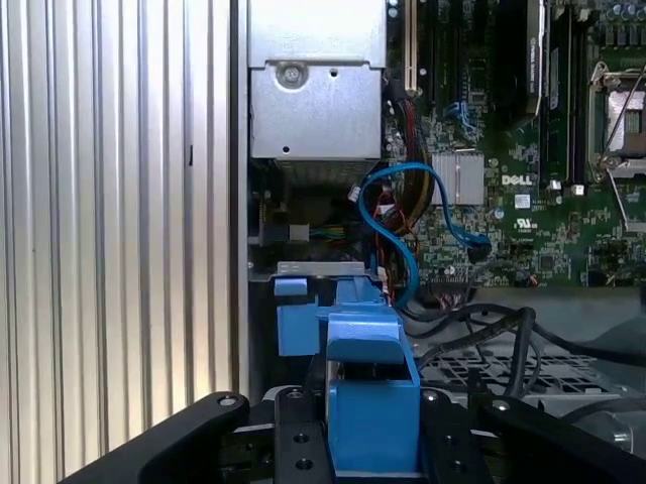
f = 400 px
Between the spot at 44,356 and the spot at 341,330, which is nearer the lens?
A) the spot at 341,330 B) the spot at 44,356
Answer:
A
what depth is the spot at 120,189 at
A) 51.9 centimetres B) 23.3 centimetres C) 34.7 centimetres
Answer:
C
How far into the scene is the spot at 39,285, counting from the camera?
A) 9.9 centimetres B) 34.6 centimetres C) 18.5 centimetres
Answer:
B
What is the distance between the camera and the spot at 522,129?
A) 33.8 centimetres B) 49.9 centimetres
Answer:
A
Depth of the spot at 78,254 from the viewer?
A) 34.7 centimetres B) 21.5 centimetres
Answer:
A
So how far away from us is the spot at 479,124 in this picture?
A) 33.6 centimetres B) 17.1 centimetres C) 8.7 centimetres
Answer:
A
